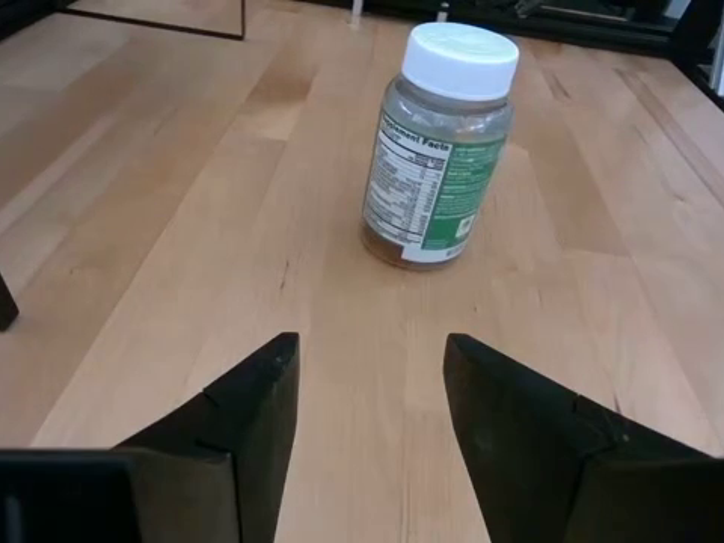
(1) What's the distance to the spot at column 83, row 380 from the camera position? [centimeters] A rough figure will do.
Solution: 19 cm from the camera.
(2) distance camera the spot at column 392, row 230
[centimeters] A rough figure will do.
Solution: 26 cm from the camera.
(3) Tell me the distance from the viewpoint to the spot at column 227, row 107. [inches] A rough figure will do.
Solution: Approximately 15 in.
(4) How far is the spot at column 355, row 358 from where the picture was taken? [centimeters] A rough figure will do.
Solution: I'd say 23 cm.
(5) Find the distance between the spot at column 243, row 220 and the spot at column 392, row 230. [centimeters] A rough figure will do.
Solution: Looks like 9 cm.
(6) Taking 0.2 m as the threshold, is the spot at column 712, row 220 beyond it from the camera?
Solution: Yep.
